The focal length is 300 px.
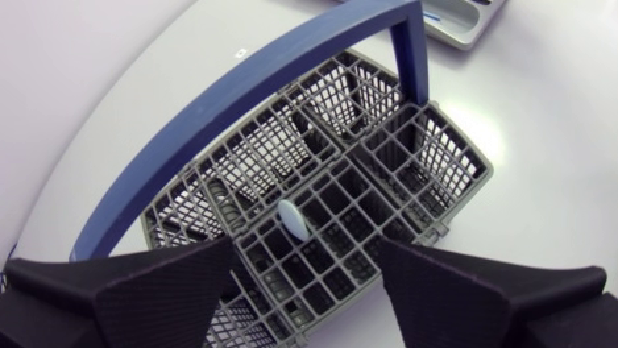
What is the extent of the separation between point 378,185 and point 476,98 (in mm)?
217

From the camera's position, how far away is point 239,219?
0.192 m

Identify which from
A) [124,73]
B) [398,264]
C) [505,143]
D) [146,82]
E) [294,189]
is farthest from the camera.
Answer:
[124,73]

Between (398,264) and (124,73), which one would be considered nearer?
(398,264)

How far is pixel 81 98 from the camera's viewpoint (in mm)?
483

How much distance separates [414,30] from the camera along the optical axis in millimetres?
123

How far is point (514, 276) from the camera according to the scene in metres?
0.049

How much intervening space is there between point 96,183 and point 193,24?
13.98 inches

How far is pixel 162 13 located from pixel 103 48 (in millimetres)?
150

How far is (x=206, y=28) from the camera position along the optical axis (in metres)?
0.489

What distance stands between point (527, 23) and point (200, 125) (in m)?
0.477

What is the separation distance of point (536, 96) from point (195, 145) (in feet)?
1.229

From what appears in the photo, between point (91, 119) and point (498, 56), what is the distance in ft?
2.402

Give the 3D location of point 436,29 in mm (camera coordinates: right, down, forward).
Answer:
(156, -175, 309)

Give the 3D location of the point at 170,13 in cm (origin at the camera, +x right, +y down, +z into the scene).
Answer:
(-30.6, -35.1, 53.9)

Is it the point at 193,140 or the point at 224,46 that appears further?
the point at 224,46

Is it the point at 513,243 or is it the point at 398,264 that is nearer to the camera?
the point at 398,264

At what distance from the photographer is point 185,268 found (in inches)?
2.81

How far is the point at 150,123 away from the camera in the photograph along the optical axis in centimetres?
43.0

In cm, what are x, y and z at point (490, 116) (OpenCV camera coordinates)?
(20.5, -6.4, 28.8)

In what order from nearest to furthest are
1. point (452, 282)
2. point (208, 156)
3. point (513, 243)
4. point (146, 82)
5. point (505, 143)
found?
point (452, 282) < point (208, 156) < point (513, 243) < point (505, 143) < point (146, 82)

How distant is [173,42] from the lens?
50.4 cm

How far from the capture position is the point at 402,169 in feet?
0.568
